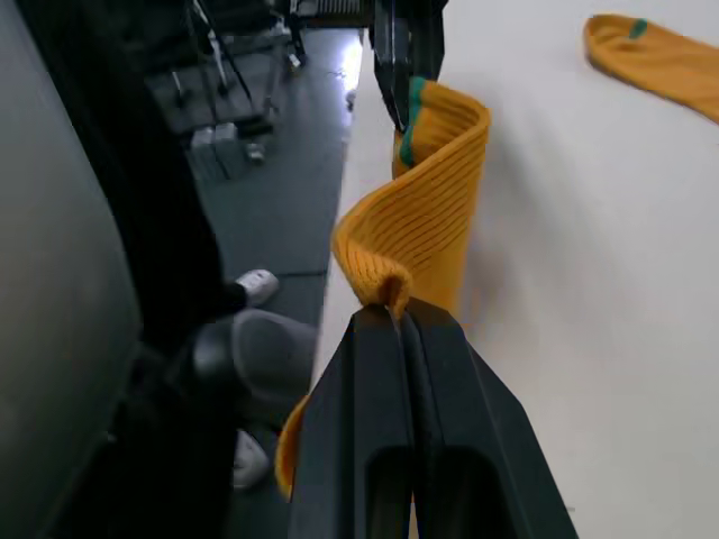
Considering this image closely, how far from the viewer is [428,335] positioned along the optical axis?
0.236 feet

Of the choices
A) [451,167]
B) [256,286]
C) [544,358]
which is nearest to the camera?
[451,167]

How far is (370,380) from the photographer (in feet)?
0.211

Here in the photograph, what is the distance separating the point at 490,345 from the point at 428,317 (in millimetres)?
134

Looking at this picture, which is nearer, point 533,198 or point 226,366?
point 533,198

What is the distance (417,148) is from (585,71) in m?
0.251

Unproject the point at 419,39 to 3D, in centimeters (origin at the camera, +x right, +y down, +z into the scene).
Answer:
(2.7, -10.3, 19.6)

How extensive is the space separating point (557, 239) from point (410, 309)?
18.3 centimetres

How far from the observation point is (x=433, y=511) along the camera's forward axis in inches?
2.38

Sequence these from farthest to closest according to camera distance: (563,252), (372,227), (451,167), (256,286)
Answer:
(256,286)
(563,252)
(451,167)
(372,227)

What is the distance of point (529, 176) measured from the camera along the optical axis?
0.274 m

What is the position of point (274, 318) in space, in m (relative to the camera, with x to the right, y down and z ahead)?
(-0.076, 0.045, 0.399)

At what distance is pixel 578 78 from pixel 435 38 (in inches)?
8.16

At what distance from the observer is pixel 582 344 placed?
7.55 inches

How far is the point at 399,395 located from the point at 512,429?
1.7 cm

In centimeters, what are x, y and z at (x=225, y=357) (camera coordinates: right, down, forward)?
(-10.4, 6.9, 34.2)

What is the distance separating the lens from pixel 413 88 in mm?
184

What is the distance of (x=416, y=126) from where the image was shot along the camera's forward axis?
18.4 cm

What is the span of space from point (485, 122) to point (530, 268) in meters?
0.100

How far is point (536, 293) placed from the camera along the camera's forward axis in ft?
0.701

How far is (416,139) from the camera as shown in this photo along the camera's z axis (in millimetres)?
185

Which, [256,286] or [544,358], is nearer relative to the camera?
[544,358]

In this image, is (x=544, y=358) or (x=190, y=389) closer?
(x=544, y=358)
